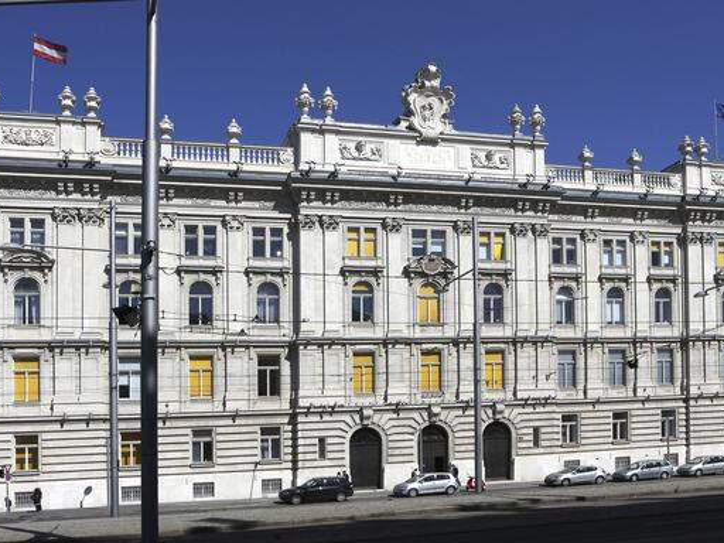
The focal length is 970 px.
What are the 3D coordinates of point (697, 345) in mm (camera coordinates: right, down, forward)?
(21388, 4727, 61564)

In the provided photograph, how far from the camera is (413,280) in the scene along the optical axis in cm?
5533

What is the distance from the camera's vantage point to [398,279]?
5502 cm

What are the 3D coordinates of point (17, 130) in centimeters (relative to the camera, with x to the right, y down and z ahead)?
(-1781, -728, 5020)

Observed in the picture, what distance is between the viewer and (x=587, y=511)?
1261 inches

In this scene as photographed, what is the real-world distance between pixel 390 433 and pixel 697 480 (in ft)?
53.4

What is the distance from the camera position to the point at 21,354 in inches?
1938

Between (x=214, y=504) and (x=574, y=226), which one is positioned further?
(x=574, y=226)

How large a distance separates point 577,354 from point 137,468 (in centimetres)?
2663

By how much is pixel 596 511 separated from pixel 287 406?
79.9 feet

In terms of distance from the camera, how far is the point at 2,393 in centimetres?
4857

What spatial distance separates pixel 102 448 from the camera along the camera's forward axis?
49.8 metres

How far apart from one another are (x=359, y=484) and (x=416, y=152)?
1925 centimetres

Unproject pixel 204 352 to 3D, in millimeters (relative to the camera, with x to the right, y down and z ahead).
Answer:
(-8484, 4375, 52176)

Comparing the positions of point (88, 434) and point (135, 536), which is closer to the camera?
point (135, 536)

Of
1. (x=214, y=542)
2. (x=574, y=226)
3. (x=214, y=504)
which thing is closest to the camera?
(x=214, y=542)

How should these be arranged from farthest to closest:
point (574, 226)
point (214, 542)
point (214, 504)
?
point (574, 226)
point (214, 504)
point (214, 542)

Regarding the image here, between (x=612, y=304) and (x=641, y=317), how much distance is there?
6.67 ft

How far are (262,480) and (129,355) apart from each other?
9.78m

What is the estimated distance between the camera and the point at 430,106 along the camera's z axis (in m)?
56.9

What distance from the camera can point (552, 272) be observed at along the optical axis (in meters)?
58.5

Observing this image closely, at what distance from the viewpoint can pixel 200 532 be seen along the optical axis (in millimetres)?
30765

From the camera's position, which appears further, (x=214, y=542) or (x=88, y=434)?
(x=88, y=434)
